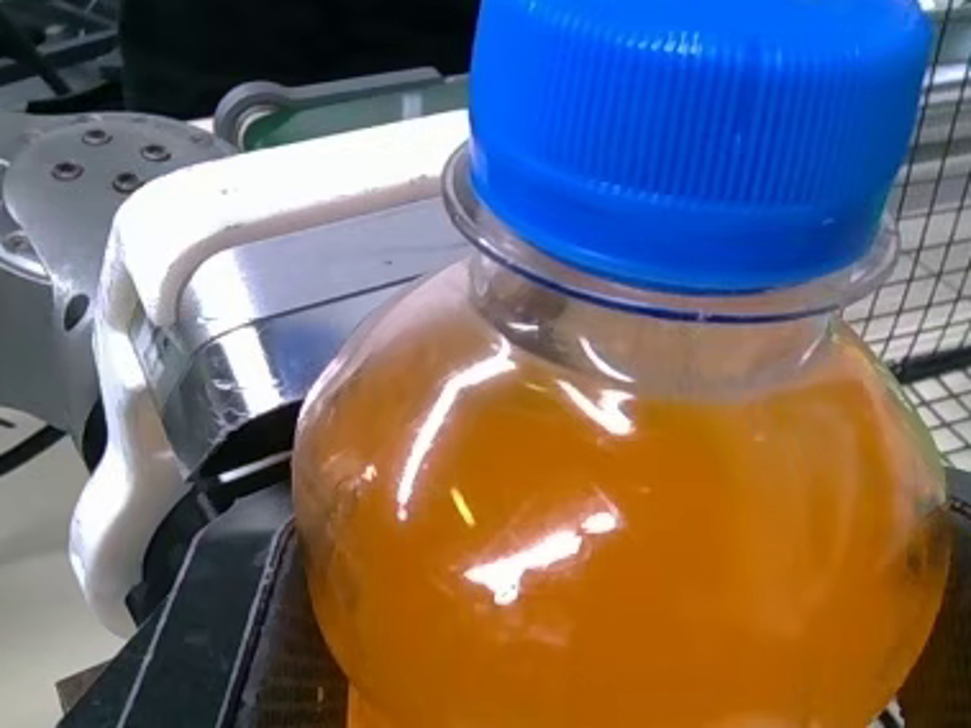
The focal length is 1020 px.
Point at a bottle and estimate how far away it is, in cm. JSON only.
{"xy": [611, 595], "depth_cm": 7.0}
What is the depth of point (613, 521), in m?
0.07
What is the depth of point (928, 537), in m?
0.08
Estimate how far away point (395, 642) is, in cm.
7.4
